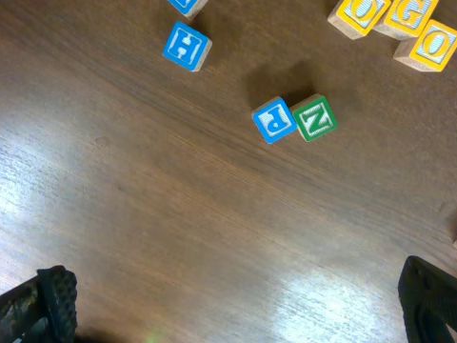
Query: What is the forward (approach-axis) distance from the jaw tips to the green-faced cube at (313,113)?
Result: about 188 millimeters
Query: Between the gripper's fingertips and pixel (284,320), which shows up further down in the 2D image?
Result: pixel (284,320)
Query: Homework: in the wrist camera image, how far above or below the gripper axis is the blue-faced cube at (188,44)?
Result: 55 millimeters up
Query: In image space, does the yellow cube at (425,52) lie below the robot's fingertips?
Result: no
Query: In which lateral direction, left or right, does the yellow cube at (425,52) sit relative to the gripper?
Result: right
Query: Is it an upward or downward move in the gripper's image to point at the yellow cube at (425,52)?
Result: up
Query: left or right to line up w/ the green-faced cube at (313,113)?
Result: right
